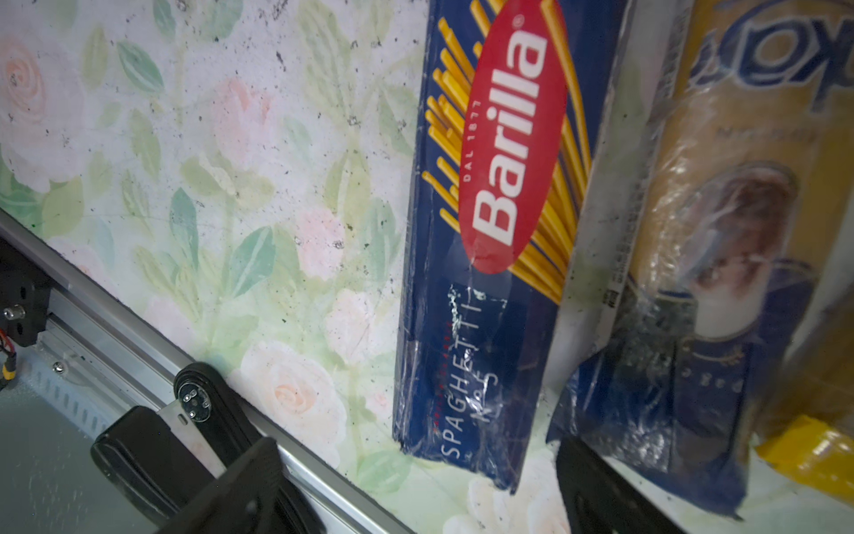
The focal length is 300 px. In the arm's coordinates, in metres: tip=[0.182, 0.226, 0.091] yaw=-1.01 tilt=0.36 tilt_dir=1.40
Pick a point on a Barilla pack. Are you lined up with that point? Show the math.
Barilla pack: at (520, 58)
Going straight down, the gripper lands at: (438, 387)
Offset right in the image ≈ 0.026 m
Offset up in the image ≈ 0.113 m
Image right, in the arm's axes = (cos(yaw), sin(yaw)) = (cos(-1.01), sin(-1.01)) = (0.532, -0.847)
Image up, in the arm's axes = (-sin(yaw), cos(yaw)) = (0.847, 0.532)
Move = offset right × image right + offset up × image up = 0.026 × (0.532, -0.847) + 0.113 × (0.847, 0.532) = (0.110, 0.038) m
Target = tip + move = (0.182, 0.226) + (0.110, 0.038) = (0.292, 0.264) m
Distance to move = √(0.110² + 0.038²) = 0.116 m
Lined up (within 0.02 m)? 0.116 ≥ 0.02, so no
